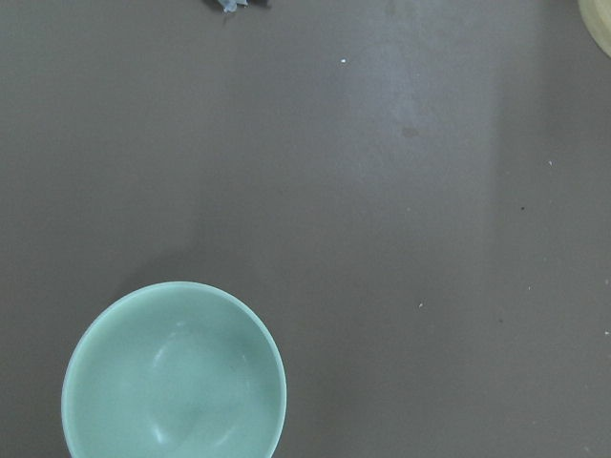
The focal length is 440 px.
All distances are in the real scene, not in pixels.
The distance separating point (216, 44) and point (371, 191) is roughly 0.18 metres.
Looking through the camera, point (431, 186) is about 0.34 metres away.
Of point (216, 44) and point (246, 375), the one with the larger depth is point (216, 44).
